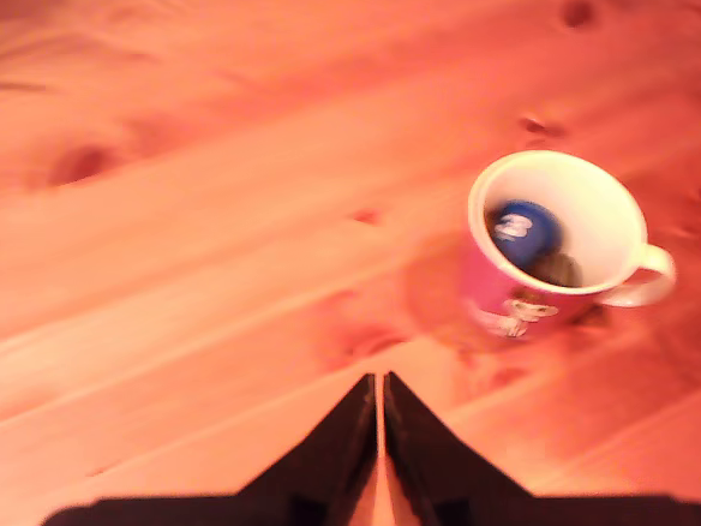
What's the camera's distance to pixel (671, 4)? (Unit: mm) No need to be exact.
472 millimetres
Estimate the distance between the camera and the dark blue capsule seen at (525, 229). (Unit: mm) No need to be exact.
294 millimetres
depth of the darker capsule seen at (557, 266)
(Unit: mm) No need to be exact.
300 millimetres
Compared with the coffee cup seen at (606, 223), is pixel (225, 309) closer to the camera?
no
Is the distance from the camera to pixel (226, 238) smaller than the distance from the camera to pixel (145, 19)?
yes
